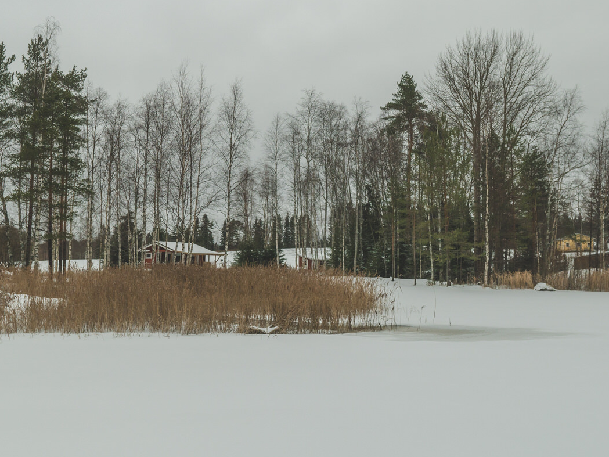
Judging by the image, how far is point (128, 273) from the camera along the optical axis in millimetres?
11104

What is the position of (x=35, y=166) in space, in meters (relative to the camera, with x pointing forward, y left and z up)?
(19.42, 10.04, 2.30)

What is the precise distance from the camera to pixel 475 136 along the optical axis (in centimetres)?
2185

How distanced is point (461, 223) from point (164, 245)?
2569 cm

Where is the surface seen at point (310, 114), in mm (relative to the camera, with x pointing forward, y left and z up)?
(31939, -392, 7005)

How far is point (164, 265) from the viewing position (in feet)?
45.9

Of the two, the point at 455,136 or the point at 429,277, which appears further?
the point at 429,277

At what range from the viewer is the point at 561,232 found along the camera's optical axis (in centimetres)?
4165

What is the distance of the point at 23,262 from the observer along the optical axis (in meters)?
24.0

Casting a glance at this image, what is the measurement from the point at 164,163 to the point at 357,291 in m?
21.1

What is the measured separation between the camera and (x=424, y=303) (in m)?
13.7

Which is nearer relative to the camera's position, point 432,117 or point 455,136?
point 455,136

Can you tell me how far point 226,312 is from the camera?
8.78 m

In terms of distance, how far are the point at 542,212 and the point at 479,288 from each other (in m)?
16.4

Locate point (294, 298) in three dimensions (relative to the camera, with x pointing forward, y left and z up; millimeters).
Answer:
(9027, 179, -1195)

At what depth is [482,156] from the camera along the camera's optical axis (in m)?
24.2

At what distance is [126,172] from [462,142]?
1946 cm

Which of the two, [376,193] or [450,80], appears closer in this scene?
[450,80]

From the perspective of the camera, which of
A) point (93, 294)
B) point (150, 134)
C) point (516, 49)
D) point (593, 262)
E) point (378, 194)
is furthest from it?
point (593, 262)

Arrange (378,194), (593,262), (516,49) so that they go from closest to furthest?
(516,49) < (378,194) < (593,262)

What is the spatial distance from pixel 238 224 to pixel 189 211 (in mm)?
18858

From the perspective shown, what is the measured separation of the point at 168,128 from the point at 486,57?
16.0 meters

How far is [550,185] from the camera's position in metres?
29.4
